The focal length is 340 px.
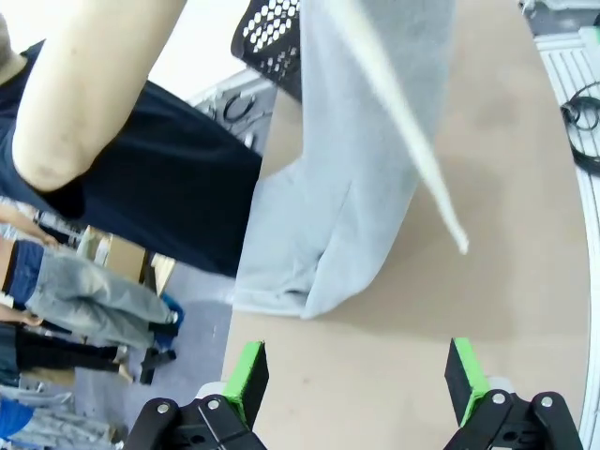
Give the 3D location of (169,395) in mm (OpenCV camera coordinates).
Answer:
(-830, 1064, 1882)

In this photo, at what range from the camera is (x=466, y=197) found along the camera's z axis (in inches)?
17.55

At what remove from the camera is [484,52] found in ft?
1.612

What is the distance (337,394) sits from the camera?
17.96 inches

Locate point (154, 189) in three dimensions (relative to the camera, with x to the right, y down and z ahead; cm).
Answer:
(-25.3, -6.8, 55.5)

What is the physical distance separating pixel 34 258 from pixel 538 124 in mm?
2087

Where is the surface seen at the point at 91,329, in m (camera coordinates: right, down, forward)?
(-1.239, 0.601, 1.699)

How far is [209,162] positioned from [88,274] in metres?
1.534

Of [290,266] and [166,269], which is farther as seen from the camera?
[166,269]

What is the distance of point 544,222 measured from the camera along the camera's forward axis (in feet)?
1.211

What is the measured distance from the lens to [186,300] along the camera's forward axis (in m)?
2.081

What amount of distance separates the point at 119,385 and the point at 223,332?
1.297 meters

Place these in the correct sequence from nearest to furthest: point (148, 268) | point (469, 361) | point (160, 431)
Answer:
point (160, 431)
point (469, 361)
point (148, 268)

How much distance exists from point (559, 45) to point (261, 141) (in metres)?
1.870

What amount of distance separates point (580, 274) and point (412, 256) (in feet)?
0.798

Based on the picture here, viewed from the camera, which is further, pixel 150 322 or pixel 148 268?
pixel 148 268

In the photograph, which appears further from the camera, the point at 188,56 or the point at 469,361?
the point at 188,56

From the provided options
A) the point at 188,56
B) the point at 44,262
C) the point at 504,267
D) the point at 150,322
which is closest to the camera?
the point at 504,267

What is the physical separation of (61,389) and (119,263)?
6.342ft

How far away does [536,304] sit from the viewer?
345 millimetres

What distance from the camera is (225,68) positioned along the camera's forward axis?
3.285 ft

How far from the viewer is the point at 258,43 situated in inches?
25.53

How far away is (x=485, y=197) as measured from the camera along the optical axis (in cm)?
42.9
